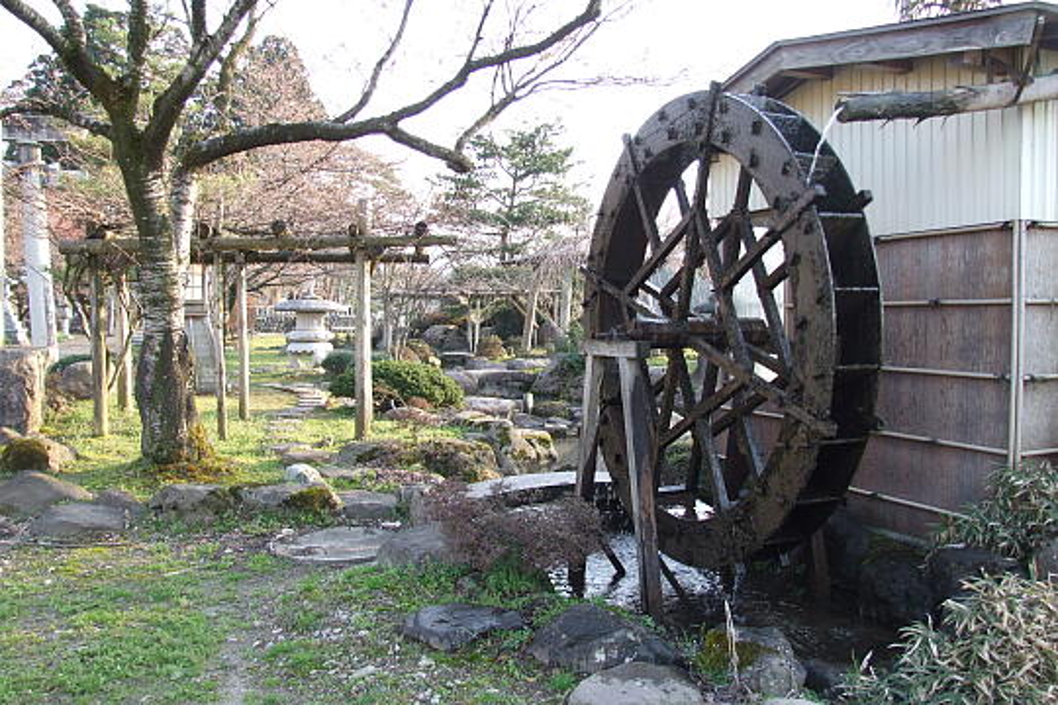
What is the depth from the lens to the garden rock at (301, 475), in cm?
781.2
